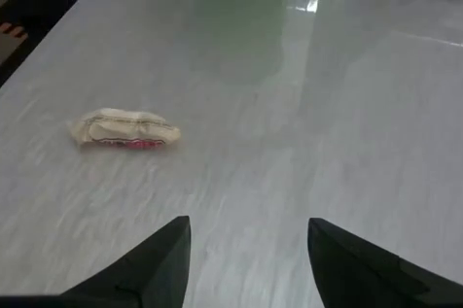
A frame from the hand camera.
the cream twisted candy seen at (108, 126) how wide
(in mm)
26 millimetres
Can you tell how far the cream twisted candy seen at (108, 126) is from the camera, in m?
0.230 metres
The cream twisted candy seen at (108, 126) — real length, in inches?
3.1 inches
